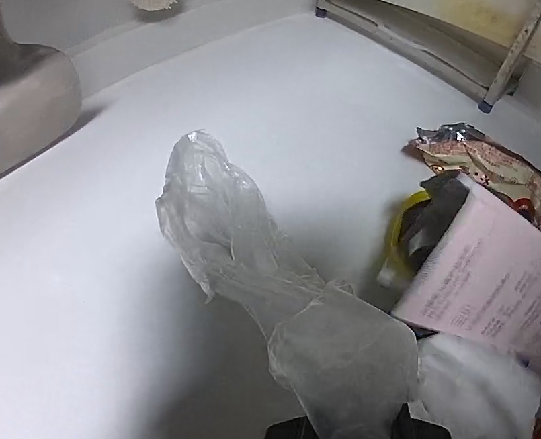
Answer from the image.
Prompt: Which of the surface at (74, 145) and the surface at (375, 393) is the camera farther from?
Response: surface at (74, 145)

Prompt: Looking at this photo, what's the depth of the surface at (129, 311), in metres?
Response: 0.19

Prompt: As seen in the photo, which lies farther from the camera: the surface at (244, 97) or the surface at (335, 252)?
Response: surface at (244, 97)

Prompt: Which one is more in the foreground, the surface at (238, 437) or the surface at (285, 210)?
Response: surface at (238, 437)

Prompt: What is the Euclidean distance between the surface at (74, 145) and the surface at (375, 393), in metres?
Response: 0.26

